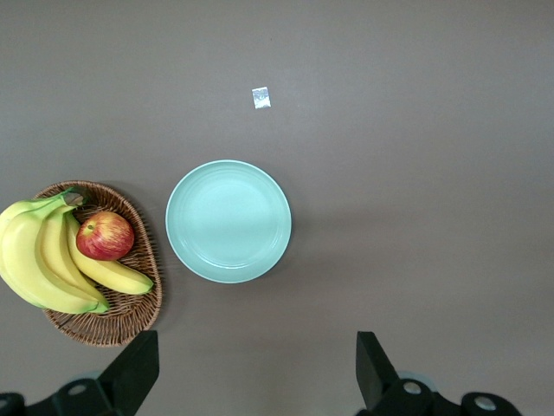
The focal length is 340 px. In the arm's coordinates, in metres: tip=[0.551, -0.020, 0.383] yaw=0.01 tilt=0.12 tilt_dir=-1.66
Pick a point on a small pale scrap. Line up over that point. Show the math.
Small pale scrap: pixel (261, 97)
Where the gripper would land: (275, 203)
Offset right in the picture ≈ -0.018 m
Offset up in the picture ≈ 0.163 m
Picture right, in the arm's axes = (cos(yaw), sin(yaw)) = (cos(0.01), sin(0.01)) = (1.000, 0.010)
Picture up, in the arm's axes = (-sin(yaw), cos(yaw)) = (-0.010, 1.000)
Move = offset right · picture right + offset up · picture up = -0.018 · (1.000, 0.010) + 0.163 · (-0.010, 1.000) = (-0.020, 0.163) m
Goal = tip + move = (0.551, -0.020) + (-0.020, 0.163) = (0.531, 0.143) m
Length of the move = √((-0.020)² + 0.163²) = 0.164 m
Lined up before moving (within 0.02 m)? 0.164 ≥ 0.02, so no
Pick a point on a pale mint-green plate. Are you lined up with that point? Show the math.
Pale mint-green plate: pixel (228, 221)
Where the gripper would land: (275, 203)
Offset right in the picture ≈ -0.077 m
Offset up in the picture ≈ -0.029 m
Picture right, in the arm's axes = (cos(yaw), sin(yaw)) = (cos(0.01), sin(0.01)) = (1.000, 0.010)
Picture up, in the arm's axes = (-sin(yaw), cos(yaw)) = (-0.010, 1.000)
Move = offset right · picture right + offset up · picture up = -0.077 · (1.000, 0.010) + (-0.029) · (-0.010, 1.000) = (-0.077, -0.030) m
Goal = tip + move = (0.551, -0.020) + (-0.077, -0.030) = (0.474, -0.050) m
Length of the move = √((-0.077)² + (-0.030)²) = 0.083 m
Lined up (within 0.02 m)? 0.083 ≥ 0.02, so no
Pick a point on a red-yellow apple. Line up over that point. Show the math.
Red-yellow apple: pixel (105, 236)
Where the gripper would land: (275, 203)
Offset right in the picture ≈ -0.244 m
Offset up in the picture ≈ -0.032 m
Picture right, in the arm's axes = (cos(yaw), sin(yaw)) = (cos(0.01), sin(0.01)) = (1.000, 0.010)
Picture up, in the arm's axes = (-sin(yaw), cos(yaw)) = (-0.010, 1.000)
Move = offset right · picture right + offset up · picture up = -0.244 · (1.000, 0.010) + (-0.032) · (-0.010, 1.000) = (-0.244, -0.034) m
Goal = tip + move = (0.551, -0.020) + (-0.244, -0.034) = (0.307, -0.054) m
Length of the move = √((-0.244)² + (-0.034)²) = 0.246 m
Lined up before moving (within 0.02 m)? 0.246 ≥ 0.02, so no
